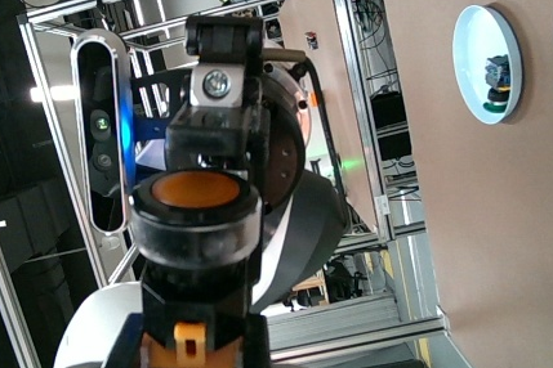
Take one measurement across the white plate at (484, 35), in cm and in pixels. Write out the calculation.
Physical size ≈ 17.3 cm
Edges: (481, 7), (494, 122)
Size in the image = √((494 − 481)² + (122 − 7)²) = 116 px
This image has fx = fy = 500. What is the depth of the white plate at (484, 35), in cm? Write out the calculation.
Depth = focal length × physical size / size in the image = 500 × 17.3 / 116 = 74.6 cm
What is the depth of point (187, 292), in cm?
13.8
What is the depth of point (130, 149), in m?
0.244
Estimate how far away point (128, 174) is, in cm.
24.5
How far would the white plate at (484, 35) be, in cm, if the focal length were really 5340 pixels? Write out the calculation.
Depth = focal length × physical size / size in the image = 5340 × 17.3 / 116 = 796.4 cm
